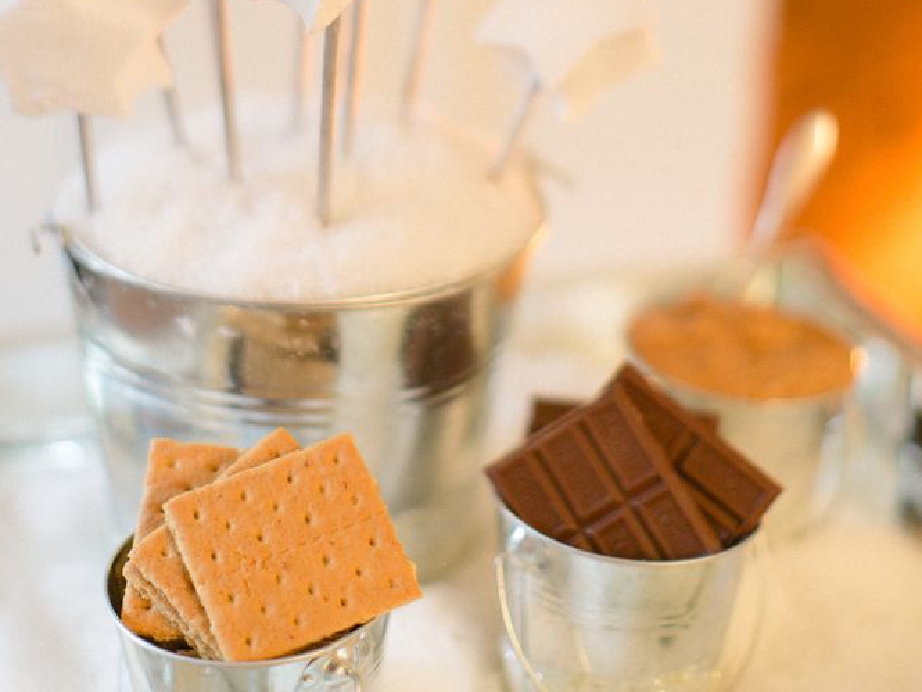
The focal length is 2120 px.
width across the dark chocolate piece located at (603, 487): 4.8 centimetres
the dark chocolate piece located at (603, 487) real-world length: 7.1 centimetres
